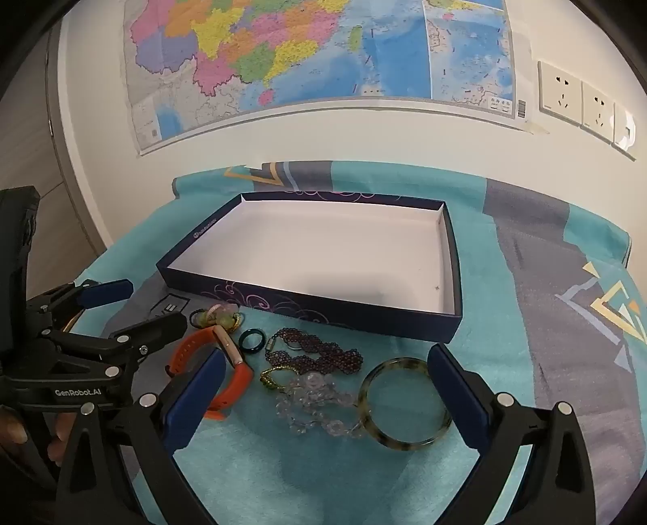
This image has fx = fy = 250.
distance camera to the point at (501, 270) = 21.0 centimeters
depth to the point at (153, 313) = 21.8 centimeters
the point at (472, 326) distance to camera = 17.0 centimeters
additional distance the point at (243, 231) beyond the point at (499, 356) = 17.1 centimeters
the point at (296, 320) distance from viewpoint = 19.8 centimeters
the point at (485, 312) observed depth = 17.8 centimeters
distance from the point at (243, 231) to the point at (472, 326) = 28.8 centimeters
